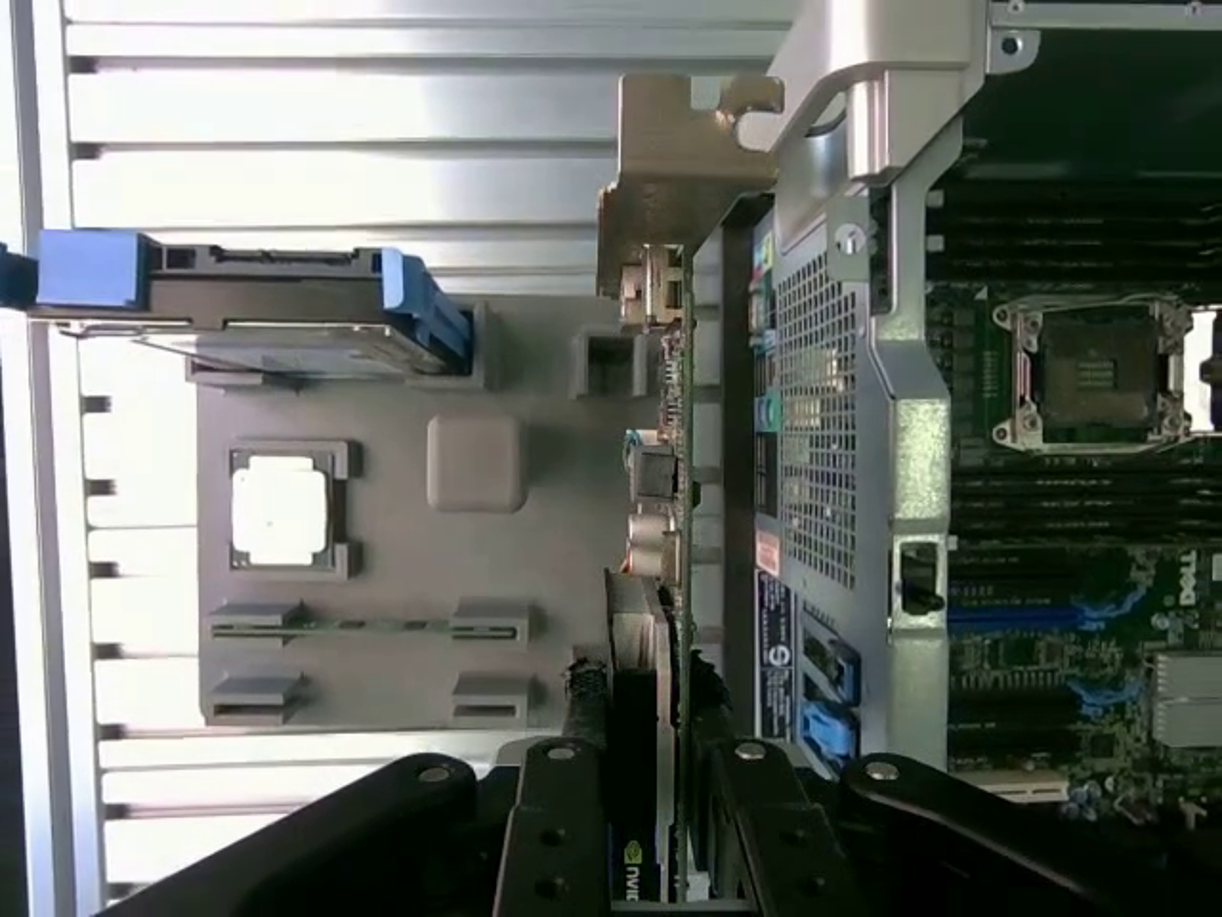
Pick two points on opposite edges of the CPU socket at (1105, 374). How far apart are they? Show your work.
Physical span ≈ 8.3 cm
Edges: (1012, 374), (1184, 374)
Apparent span = 1184 - 1012 = 172 px
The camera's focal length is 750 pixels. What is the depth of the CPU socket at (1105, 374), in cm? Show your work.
Distance = focal length × physical span / apparent span = 750 × 8.3 / 172 = 36.2 cm
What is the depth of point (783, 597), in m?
0.355
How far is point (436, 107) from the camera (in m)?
0.357
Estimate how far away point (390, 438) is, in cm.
35.5
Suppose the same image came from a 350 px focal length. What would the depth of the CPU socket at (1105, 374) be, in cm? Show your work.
Distance = focal length × physical span / apparent span = 350 × 8.3 / 172 = 16.9 cm
